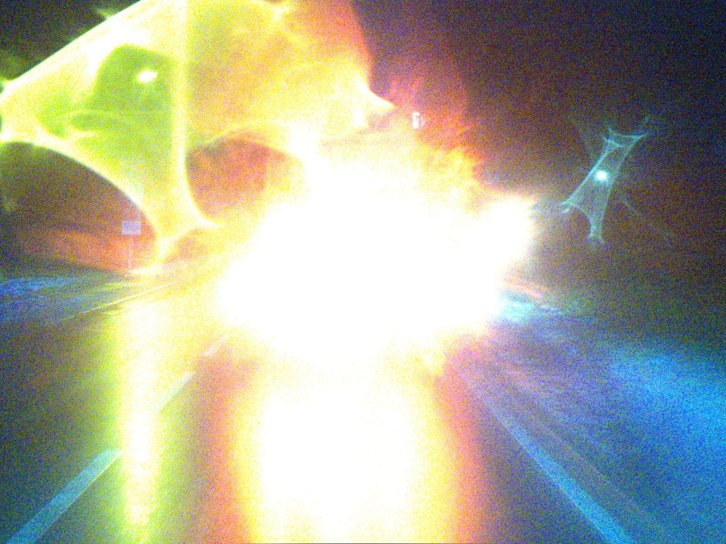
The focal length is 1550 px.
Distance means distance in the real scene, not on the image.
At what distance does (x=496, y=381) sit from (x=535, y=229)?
2999 centimetres

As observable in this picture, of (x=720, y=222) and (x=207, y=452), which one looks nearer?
(x=207, y=452)

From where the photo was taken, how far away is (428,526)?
8395 mm

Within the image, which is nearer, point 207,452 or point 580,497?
point 580,497

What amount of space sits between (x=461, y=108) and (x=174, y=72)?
80.2ft

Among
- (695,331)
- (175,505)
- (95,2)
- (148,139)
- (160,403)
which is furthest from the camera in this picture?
(148,139)

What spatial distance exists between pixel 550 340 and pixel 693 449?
37.1 feet

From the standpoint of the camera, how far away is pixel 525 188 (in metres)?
46.5

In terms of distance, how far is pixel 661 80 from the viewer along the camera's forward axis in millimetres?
40112

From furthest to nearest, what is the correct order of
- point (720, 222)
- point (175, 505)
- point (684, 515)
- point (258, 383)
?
point (720, 222) → point (258, 383) → point (175, 505) → point (684, 515)

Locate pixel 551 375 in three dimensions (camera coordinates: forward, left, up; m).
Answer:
(16.26, -1.97, -1.08)

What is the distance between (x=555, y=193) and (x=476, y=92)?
24879mm

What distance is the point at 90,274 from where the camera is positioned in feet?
141

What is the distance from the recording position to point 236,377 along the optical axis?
1738 cm

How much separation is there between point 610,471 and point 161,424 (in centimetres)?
401

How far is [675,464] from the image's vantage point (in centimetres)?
1025

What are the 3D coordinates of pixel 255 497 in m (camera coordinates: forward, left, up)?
(9.23, 0.64, -1.34)

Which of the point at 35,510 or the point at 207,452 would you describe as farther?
the point at 207,452

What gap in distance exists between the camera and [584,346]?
67.1ft

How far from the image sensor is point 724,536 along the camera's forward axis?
7.68m

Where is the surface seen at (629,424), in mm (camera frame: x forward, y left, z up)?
(12289, -2099, -1193)

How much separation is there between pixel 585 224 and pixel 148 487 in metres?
37.5

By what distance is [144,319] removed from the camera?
161 feet
